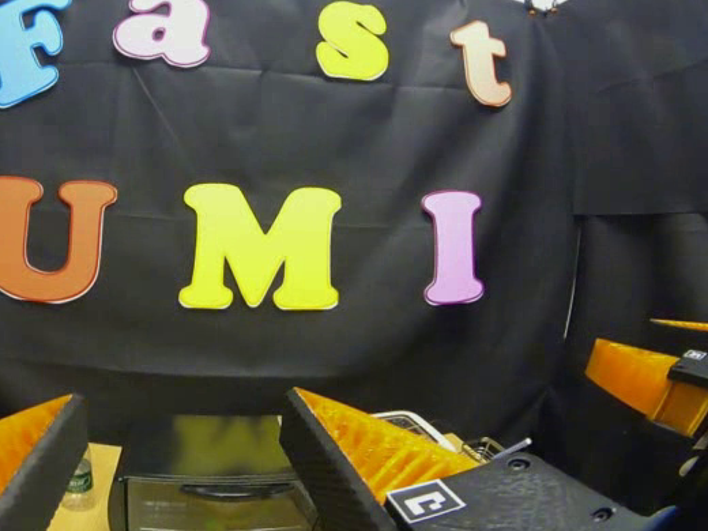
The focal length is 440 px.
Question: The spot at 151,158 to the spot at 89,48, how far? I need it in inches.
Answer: 13.7

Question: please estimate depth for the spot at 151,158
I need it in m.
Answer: 0.815

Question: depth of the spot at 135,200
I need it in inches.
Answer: 31.9

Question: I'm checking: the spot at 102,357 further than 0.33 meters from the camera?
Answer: yes

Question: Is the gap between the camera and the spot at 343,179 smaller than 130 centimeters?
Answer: yes

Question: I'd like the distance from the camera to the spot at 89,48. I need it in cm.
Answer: 72.6

